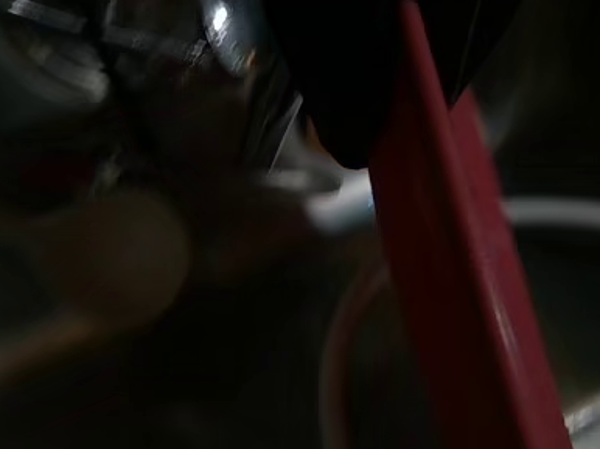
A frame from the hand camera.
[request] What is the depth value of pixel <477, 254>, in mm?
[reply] 75 mm.
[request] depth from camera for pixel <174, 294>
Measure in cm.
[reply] 34.1 cm.
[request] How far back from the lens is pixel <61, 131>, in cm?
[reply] 31.5 cm.
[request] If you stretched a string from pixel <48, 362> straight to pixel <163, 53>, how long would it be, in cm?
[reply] 17.6 cm.
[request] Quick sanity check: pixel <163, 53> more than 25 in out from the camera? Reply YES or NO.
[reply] NO.
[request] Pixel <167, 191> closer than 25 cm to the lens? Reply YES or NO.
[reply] NO.
